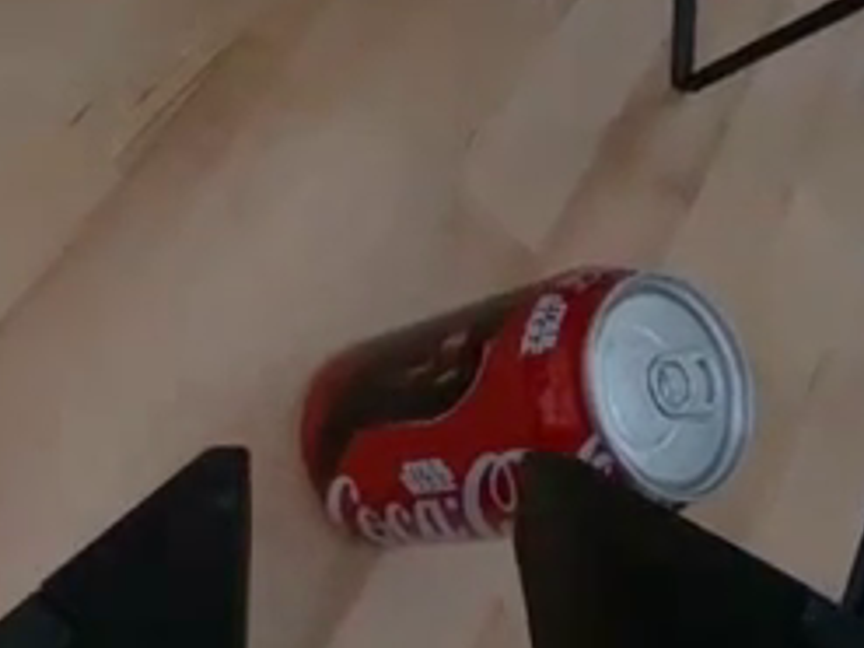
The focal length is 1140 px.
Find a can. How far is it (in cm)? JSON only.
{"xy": [585, 366], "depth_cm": 25.6}
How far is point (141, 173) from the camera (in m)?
0.348
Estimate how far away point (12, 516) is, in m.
0.305
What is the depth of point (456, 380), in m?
0.286
